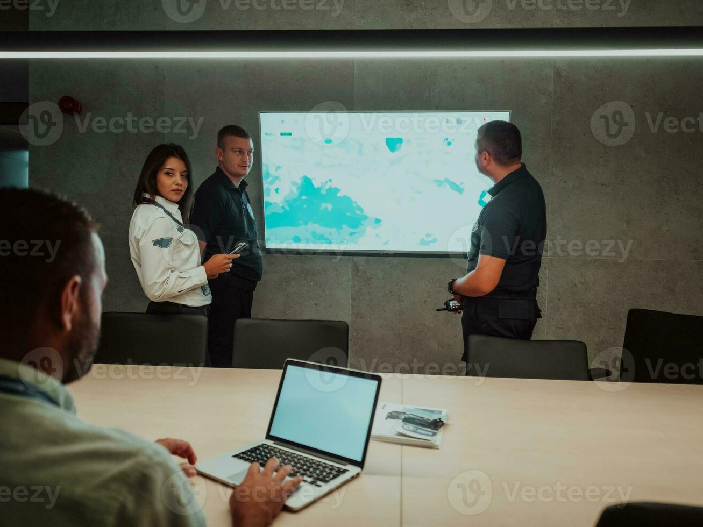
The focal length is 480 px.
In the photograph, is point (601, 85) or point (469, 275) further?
point (601, 85)

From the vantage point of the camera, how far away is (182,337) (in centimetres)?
246

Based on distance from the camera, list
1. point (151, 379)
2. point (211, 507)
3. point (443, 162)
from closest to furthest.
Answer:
point (211, 507) < point (151, 379) < point (443, 162)

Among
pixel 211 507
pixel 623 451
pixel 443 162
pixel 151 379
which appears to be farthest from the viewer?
pixel 443 162

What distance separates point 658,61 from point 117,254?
466cm

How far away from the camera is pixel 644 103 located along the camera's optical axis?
3.78 meters

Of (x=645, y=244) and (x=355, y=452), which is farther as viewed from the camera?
(x=645, y=244)

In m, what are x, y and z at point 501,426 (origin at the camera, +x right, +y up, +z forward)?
(0.50, -0.54, 1.60)

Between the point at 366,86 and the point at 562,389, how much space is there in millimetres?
2846

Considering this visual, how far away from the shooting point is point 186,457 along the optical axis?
50.8 inches

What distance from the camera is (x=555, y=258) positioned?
3.92m

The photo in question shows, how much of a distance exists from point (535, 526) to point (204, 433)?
3.20ft

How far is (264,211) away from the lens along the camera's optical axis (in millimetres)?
3954

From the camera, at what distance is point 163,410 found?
1.70m

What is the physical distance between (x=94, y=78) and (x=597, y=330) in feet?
15.3

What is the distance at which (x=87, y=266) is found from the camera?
0.91 metres

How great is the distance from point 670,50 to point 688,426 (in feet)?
4.14

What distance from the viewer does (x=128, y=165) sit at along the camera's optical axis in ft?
13.5

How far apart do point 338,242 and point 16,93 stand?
3.68m

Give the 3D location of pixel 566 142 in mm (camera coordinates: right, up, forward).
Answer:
(1721, 970, 3831)

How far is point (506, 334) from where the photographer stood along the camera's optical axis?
2.63m

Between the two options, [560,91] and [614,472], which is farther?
[560,91]

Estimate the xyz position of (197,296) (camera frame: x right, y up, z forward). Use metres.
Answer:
(-0.87, -0.18, 2.75)
